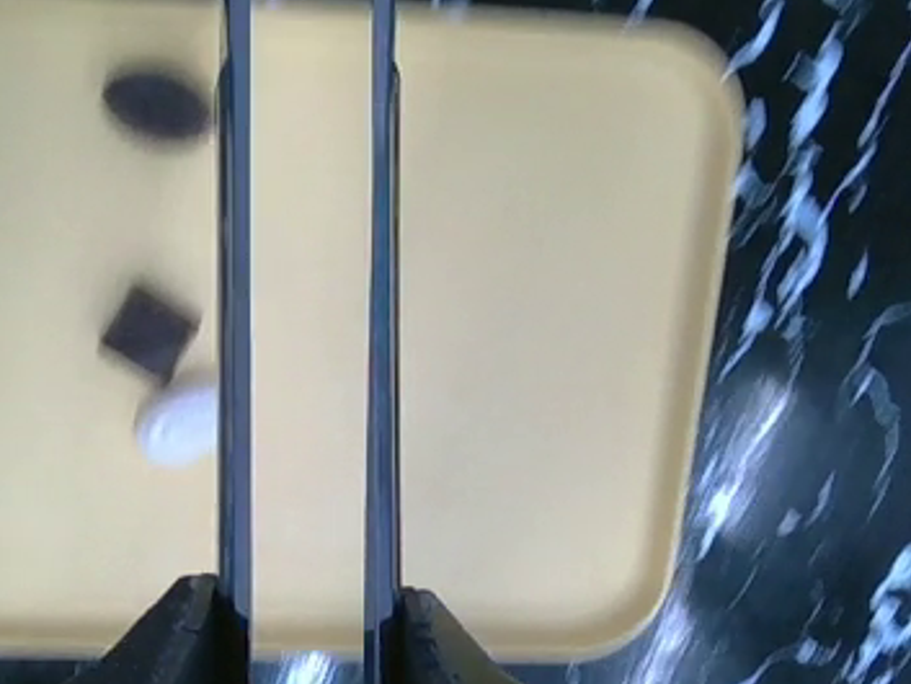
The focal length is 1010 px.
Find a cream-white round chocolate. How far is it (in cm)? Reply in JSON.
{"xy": [176, 427], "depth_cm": 34.6}
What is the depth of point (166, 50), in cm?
31.9
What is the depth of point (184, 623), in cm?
12.1
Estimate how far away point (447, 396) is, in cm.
35.9
